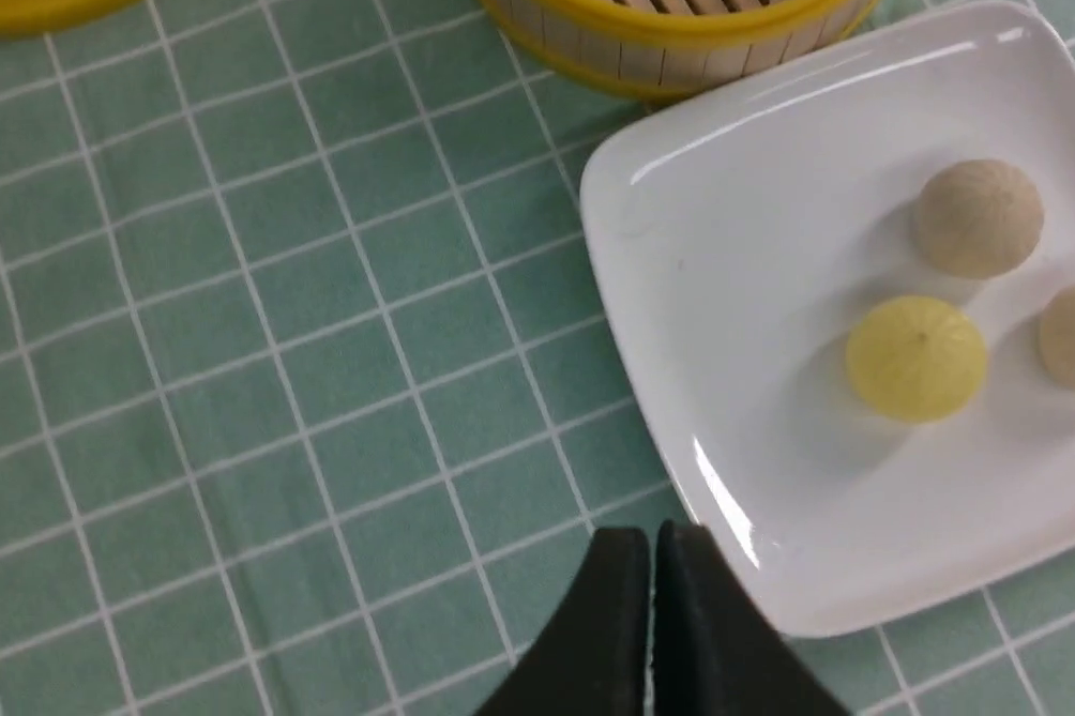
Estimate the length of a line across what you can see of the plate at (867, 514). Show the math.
Actual size ≈ 24.0 cm
Opposite edges: (792, 63), (1012, 571)
Size in the image = √((1012 − 792)² + (571 − 63)²) = 554 px
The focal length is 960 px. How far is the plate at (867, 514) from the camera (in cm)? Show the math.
Distance = focal length × actual size ÷ size in the image = 960 × 24.0 ÷ 554 = 41.6 cm
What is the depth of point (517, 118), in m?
0.449
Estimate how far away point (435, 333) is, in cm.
42.5
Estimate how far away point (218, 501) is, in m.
0.404
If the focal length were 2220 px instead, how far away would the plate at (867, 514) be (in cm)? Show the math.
Distance = focal length × actual size ÷ size in the image = 2220 × 24.0 ÷ 554 = 96.2 cm
